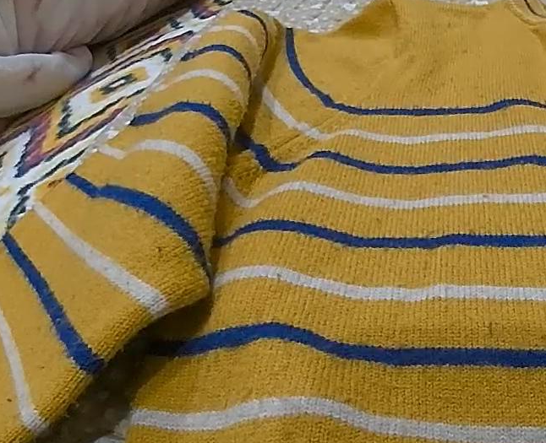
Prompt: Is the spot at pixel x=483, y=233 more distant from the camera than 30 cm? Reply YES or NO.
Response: NO.

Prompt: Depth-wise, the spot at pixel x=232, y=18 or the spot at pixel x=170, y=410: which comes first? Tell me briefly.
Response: the spot at pixel x=170, y=410

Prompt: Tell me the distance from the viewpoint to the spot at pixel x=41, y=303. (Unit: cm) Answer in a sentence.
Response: Its depth is about 14.0 cm.

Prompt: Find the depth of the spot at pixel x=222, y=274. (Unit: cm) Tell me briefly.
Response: Maybe 15.1 cm.

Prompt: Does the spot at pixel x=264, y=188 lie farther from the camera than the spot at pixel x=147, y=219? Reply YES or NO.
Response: YES.

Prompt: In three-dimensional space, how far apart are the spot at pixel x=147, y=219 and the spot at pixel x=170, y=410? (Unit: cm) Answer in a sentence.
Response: My estimate is 4.9 cm.

